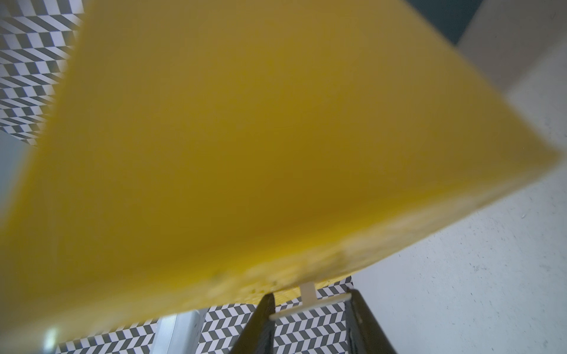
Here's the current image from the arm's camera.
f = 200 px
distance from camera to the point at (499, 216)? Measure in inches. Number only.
6.6

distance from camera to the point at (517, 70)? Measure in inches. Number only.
5.5

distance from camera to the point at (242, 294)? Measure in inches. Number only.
3.3

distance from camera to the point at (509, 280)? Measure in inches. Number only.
6.6

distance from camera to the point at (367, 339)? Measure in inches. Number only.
2.5

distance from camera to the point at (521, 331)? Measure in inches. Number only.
6.5

